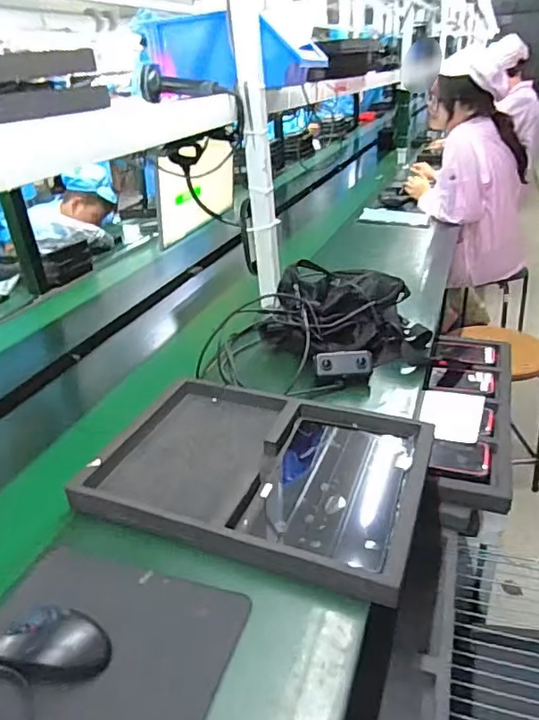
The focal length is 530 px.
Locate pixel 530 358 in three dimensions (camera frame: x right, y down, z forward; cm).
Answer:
(76.4, -0.4, 155.8)

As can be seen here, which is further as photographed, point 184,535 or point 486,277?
point 486,277

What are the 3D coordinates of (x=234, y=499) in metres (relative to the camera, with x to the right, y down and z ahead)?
(-0.045, 0.178, 0.677)

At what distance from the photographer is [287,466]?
0.73 meters

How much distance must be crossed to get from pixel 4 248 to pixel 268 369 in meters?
1.18

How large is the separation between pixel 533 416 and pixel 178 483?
1242mm

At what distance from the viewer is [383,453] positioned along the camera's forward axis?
2.375 feet

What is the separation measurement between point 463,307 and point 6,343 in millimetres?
1914

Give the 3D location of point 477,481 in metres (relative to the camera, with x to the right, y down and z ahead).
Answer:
(0.294, 0.171, 0.752)

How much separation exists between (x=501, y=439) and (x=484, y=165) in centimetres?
111.9

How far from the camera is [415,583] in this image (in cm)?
71.7

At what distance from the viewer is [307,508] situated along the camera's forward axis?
65.1cm

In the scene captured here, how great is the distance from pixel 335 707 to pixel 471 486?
0.37 m

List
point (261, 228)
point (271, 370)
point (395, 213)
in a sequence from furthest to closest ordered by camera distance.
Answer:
point (395, 213)
point (261, 228)
point (271, 370)

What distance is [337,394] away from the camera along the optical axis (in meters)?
0.92

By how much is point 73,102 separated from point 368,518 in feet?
2.81

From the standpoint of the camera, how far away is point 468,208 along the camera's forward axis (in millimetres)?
1726

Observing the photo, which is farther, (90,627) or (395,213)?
(395,213)

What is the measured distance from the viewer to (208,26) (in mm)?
1022

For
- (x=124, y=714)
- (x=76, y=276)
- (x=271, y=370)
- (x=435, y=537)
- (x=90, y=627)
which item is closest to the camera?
(x=124, y=714)

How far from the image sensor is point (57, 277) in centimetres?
146.6

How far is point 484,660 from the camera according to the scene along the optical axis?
0.73 m

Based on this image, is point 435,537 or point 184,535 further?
point 435,537
